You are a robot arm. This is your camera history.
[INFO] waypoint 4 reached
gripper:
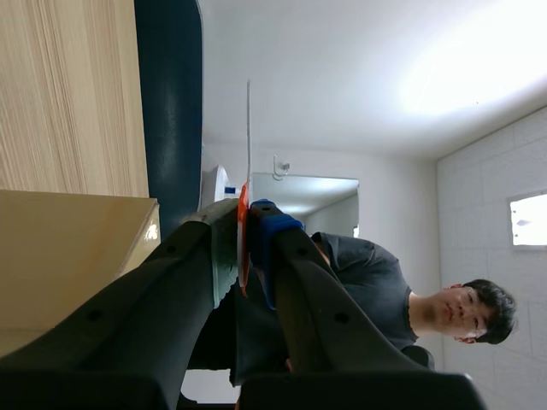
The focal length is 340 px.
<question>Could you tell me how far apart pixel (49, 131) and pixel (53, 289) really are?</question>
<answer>Around 17.9 cm.</answer>
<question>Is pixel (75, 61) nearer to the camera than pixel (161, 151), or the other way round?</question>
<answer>Pixel (75, 61).</answer>
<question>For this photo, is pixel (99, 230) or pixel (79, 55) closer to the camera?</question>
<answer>Pixel (99, 230).</answer>
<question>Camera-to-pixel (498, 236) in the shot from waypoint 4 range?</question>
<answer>Around 219.4 cm.</answer>
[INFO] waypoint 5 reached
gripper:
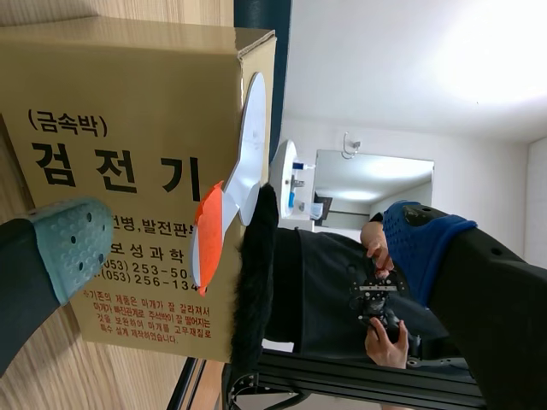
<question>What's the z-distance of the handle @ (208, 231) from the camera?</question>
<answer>Around 8.7 cm.</answer>
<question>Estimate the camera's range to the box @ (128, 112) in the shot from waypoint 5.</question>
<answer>Around 12.4 cm.</answer>
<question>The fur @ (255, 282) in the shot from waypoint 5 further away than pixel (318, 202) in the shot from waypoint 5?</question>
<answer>No.</answer>
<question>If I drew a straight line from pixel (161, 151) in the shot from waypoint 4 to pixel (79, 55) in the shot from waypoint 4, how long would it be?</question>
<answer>Around 26.6 cm.</answer>
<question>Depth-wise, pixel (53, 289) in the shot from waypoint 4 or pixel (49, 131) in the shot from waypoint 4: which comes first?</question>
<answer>Pixel (53, 289) in the shot from waypoint 4.</answer>
